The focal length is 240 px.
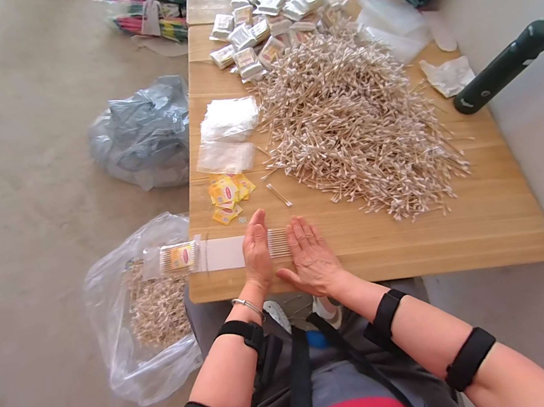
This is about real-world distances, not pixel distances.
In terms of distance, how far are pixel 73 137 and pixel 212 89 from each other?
101.9cm

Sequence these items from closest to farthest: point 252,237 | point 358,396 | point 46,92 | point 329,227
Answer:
point 358,396
point 252,237
point 329,227
point 46,92

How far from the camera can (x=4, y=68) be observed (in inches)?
45.80

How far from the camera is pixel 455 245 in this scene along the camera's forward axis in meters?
0.481

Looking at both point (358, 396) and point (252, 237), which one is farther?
point (252, 237)

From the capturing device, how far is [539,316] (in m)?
0.500

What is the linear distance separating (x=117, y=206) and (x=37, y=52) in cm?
97.8

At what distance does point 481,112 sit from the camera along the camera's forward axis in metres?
0.540

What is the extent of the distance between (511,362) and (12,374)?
1451 millimetres

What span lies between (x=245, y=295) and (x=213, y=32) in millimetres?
689

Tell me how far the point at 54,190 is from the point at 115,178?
0.388 m

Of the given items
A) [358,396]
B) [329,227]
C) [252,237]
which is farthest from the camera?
[329,227]

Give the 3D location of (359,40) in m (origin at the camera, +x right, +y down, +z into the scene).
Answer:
(0.235, -0.439, 0.637)

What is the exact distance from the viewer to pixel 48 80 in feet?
3.906

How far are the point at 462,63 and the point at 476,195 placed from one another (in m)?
0.332

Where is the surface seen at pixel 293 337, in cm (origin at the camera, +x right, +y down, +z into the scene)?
(4.1, 26.1, 45.6)

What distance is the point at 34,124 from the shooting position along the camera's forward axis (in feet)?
3.688

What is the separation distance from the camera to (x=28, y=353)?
0.919 meters

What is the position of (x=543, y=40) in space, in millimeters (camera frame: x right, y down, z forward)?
(458, -275, 400)

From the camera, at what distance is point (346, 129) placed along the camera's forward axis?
515 millimetres

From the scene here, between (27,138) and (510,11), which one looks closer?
(510,11)

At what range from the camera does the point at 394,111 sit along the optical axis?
530 millimetres

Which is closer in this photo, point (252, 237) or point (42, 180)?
point (252, 237)
